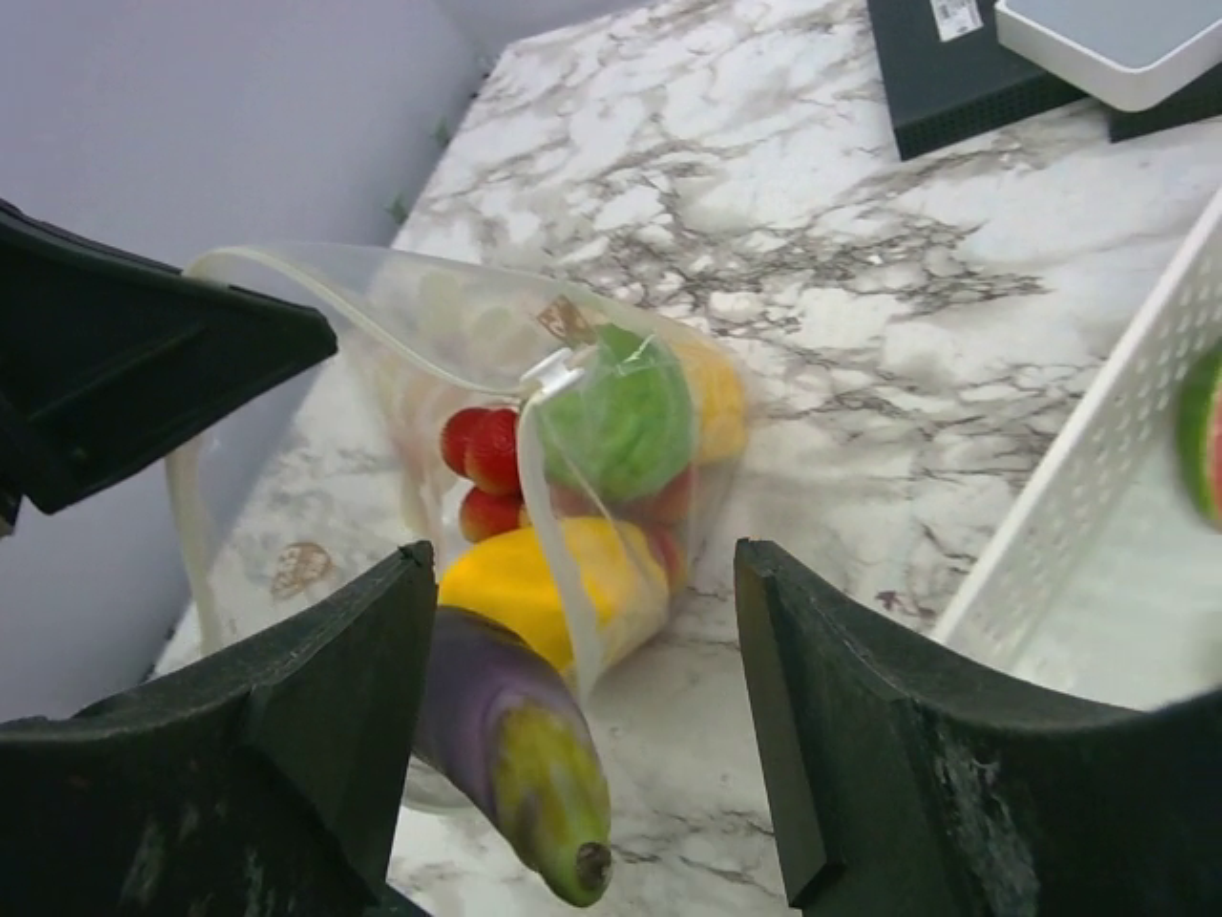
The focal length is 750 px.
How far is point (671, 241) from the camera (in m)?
0.508
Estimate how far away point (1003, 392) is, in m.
0.346
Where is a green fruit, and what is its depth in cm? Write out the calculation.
Location: (621, 428)
Edge pixels: (597, 491), (648, 339)
Span in pixels = √((648 - 597)² + (491 - 339)²) = 160 px
Real span ≈ 5.9 cm
Depth = focal length × real span / span in pixels = 750 × 5.9 / 160 = 27.7 cm
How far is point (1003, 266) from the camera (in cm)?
37.6
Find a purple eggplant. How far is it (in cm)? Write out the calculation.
Location: (503, 726)
Edge pixels: (470, 800), (574, 698)
Span in pixels = √((574 - 470)² + (800 - 698)²) = 146 px
Real span ≈ 3.1 cm
Depth = focal length × real span / span in pixels = 750 × 3.1 / 146 = 15.9 cm
